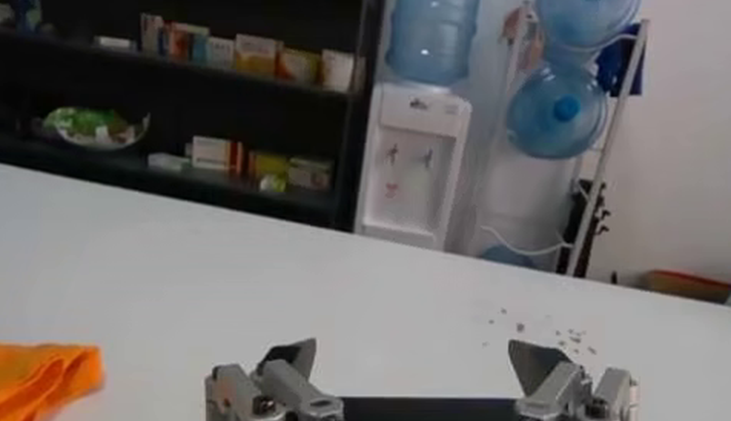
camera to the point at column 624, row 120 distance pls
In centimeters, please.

Depth: 179.6 centimeters.

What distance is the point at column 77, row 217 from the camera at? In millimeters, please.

Roughly 593 millimeters from the viewpoint.

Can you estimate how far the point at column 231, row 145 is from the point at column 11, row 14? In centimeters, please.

It's about 90.4 centimeters.

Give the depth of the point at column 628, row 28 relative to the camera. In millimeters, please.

Roughly 1381 millimeters from the viewpoint.

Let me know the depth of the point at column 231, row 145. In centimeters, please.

Close to 192.9 centimeters.

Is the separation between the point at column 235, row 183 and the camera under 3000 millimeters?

yes

